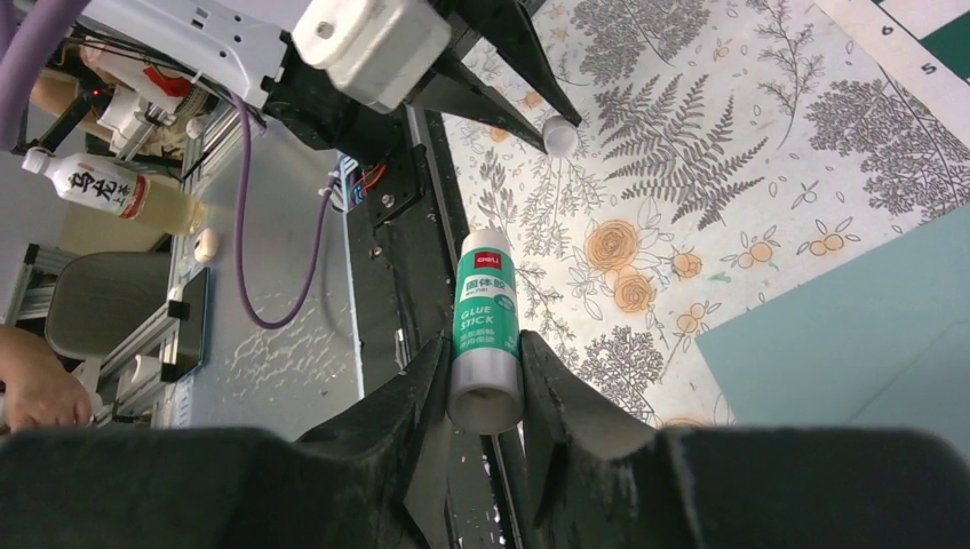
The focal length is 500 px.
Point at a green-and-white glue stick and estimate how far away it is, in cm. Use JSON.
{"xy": [486, 403], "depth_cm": 12.0}
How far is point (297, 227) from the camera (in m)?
0.63
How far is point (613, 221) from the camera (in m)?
0.36
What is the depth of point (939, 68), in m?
0.27
